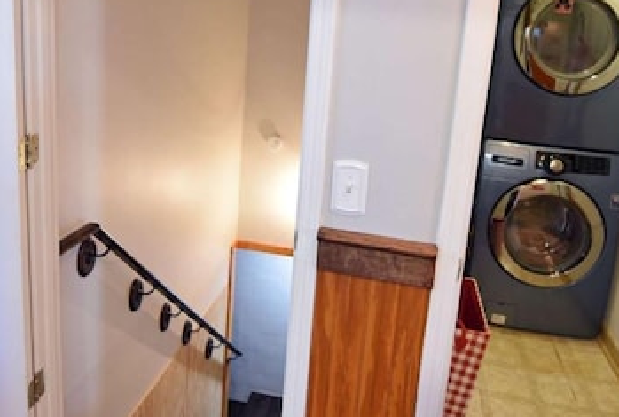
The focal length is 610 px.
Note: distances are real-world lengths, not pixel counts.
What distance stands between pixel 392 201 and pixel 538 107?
1618mm

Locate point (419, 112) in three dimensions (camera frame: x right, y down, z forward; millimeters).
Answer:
(248, -219, 1408)

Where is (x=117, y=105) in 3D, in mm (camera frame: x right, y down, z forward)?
(-744, -399, 2314)

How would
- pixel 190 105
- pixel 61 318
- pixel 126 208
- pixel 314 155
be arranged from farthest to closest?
pixel 190 105, pixel 126 208, pixel 61 318, pixel 314 155

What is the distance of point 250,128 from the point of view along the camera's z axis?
170 inches

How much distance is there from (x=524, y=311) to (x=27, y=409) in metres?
2.22

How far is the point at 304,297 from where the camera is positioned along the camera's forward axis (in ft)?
5.10

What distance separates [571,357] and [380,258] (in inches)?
70.2

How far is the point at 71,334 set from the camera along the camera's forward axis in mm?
2189

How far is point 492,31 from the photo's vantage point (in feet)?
4.35

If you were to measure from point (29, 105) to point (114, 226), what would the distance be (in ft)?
3.01

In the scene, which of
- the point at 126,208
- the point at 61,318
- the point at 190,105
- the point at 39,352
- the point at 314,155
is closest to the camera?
the point at 314,155

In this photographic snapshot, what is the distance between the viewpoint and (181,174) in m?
3.17

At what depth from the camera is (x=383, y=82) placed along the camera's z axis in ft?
4.59

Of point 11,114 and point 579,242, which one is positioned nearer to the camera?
point 11,114

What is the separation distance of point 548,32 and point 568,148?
1.70ft

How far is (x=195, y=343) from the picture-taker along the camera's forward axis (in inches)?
147

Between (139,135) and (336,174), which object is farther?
(139,135)

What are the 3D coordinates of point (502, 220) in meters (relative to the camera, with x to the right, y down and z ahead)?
(0.89, 0.05, 2.90)

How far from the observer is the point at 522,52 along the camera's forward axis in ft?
9.03

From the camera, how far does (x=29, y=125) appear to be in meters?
1.58

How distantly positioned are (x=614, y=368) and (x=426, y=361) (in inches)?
64.5

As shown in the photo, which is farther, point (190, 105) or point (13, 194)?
point (190, 105)
